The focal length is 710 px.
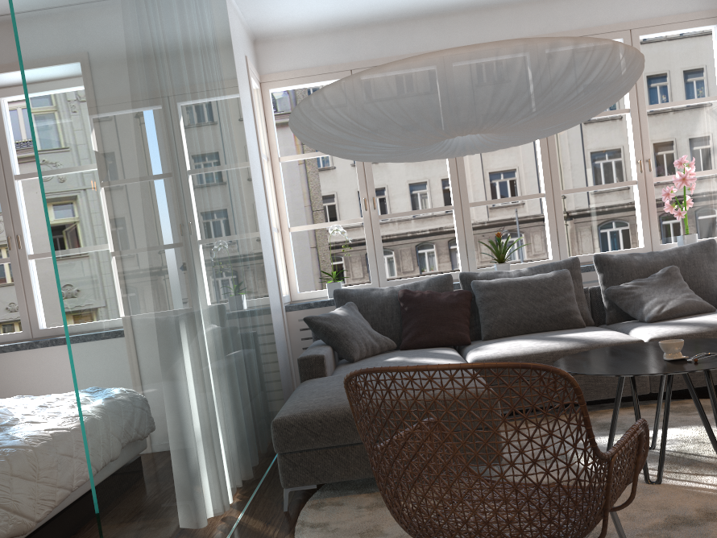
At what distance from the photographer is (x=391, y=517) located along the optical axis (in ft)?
8.82

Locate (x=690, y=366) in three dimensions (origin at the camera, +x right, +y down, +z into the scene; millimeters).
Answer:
(1193, 350, 2522)

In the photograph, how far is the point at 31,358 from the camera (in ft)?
15.0

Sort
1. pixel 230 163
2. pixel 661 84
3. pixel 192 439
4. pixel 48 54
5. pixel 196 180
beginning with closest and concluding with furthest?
1. pixel 48 54
2. pixel 192 439
3. pixel 196 180
4. pixel 230 163
5. pixel 661 84

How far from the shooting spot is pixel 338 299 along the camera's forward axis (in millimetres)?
4853

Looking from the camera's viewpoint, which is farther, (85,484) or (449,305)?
(449,305)

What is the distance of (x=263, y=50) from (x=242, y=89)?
0.94 metres

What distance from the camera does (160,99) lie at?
274 cm

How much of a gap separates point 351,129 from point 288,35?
9.86 feet

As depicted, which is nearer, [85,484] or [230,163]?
[85,484]

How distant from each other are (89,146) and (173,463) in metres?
0.99

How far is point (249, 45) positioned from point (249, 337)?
2.49 metres

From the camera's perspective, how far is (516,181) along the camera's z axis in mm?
57629

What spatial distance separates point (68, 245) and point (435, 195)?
59233 mm

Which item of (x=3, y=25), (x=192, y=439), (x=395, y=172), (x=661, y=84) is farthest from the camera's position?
(x=395, y=172)

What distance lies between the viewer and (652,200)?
17.6 feet

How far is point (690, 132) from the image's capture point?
1972 inches

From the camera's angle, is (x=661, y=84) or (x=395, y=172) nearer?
(x=661, y=84)

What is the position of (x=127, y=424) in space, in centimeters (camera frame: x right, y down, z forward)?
(-63, 42, 192)

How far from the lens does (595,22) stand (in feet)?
17.7

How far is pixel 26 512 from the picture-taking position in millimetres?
2404

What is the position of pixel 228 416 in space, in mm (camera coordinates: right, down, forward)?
(-559, 634, 3023)

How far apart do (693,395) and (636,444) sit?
903 mm
